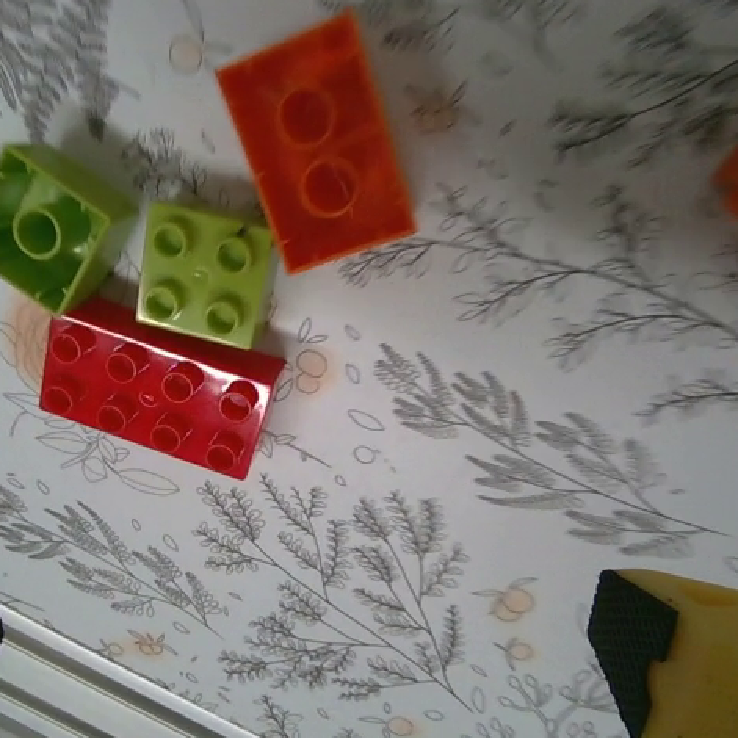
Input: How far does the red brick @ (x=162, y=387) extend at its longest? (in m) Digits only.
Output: 0.06
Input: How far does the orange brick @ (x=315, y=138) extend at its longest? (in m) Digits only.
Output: 0.05
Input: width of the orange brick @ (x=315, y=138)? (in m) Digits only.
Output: 0.03
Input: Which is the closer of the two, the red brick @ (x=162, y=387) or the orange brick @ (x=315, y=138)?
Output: orange brick
